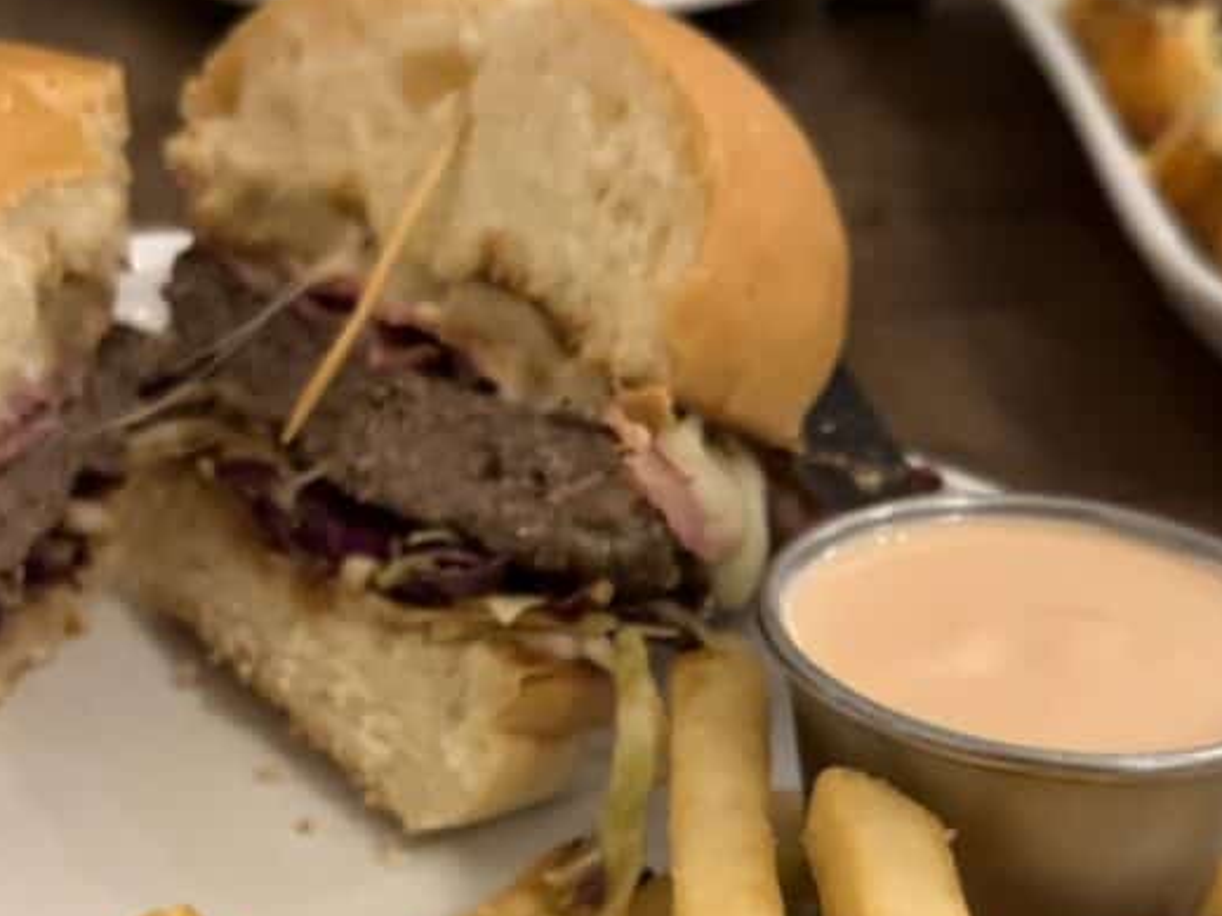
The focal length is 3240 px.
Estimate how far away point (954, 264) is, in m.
0.497
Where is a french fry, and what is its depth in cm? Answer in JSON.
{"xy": [728, 912], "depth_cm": 30.1}
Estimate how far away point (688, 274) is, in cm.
36.7
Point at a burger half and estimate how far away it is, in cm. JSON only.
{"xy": [474, 368], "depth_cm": 39.1}
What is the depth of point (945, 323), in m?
0.478
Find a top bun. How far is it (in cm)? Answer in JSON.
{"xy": [542, 173], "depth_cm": 38.1}
